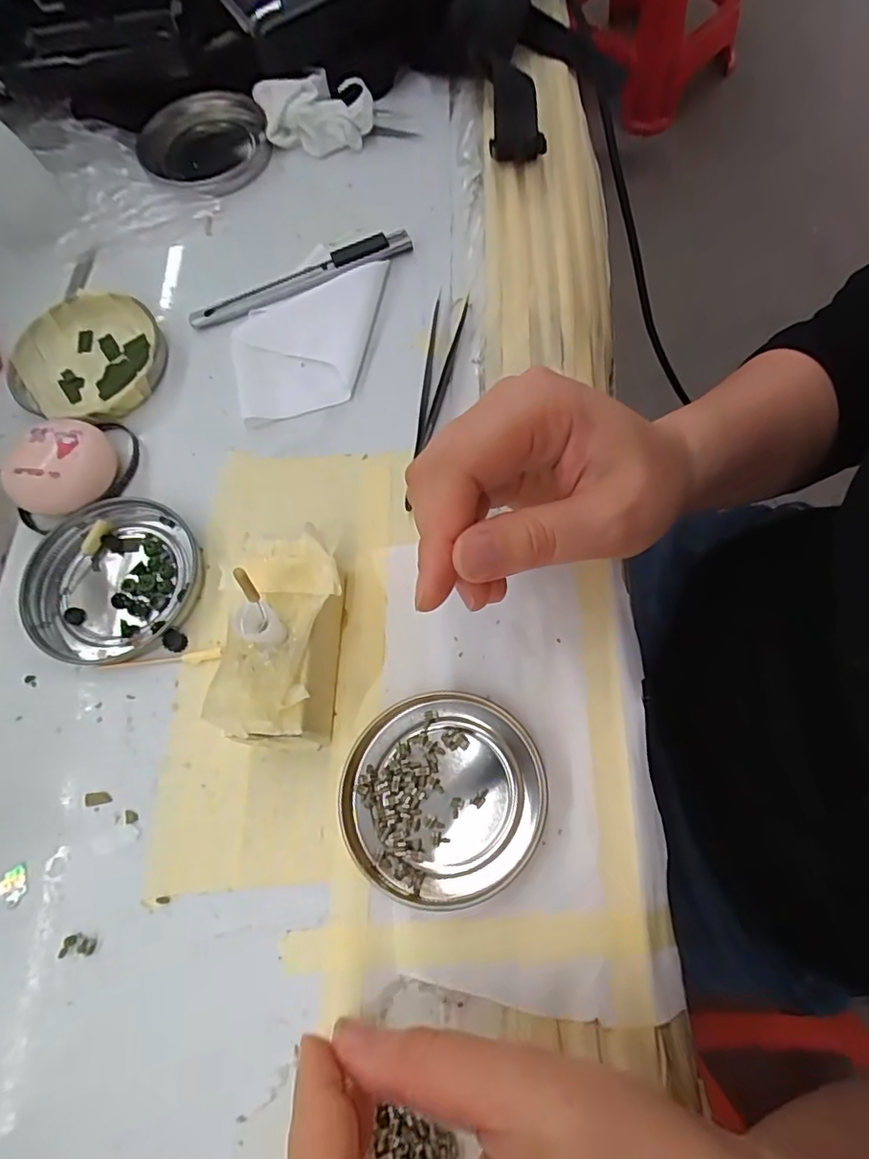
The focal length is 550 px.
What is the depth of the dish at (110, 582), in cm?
25.4
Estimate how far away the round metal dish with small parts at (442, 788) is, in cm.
21.9
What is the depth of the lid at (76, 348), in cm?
29.0
